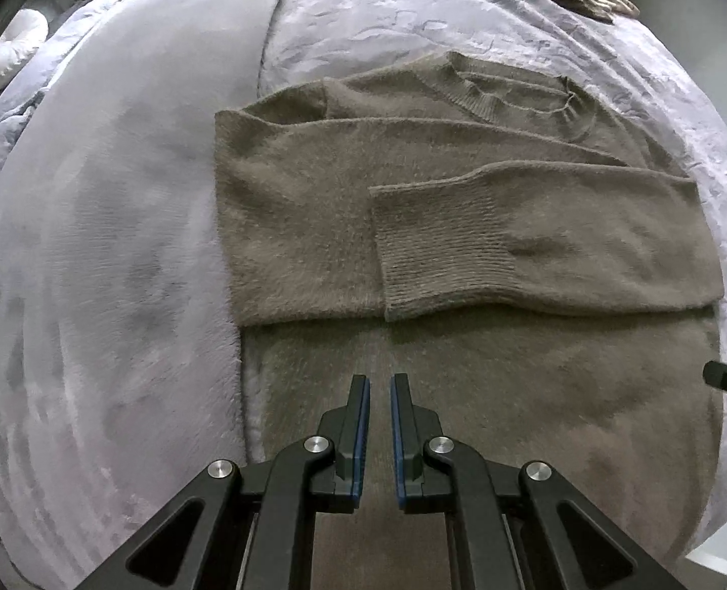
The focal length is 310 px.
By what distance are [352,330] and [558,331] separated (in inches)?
5.05

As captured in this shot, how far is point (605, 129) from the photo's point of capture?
21.0 centimetres

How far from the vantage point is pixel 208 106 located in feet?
0.667

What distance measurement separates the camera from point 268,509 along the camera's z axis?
2.08 inches

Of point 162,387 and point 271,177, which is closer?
point 162,387

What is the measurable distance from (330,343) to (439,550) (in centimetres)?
14.6

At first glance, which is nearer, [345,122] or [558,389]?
[558,389]

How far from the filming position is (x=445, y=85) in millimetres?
213

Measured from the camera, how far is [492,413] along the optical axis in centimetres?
15.6

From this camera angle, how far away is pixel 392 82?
21.7 centimetres

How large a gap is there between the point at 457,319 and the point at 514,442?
0.081 m

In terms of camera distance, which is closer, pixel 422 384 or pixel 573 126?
pixel 422 384

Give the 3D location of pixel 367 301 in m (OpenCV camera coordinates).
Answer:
(0.002, 0.004, 0.178)

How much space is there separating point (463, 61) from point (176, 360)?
0.328 metres

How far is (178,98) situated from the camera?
198 millimetres

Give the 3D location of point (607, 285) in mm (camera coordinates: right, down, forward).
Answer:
(165, -7, 166)

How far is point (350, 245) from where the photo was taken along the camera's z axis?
0.617 ft

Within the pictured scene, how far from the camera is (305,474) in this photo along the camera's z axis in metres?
0.066

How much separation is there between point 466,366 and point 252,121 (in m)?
0.225

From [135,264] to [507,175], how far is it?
0.262 metres

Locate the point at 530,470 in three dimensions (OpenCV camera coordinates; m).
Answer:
(0.041, 0.044, 0.061)
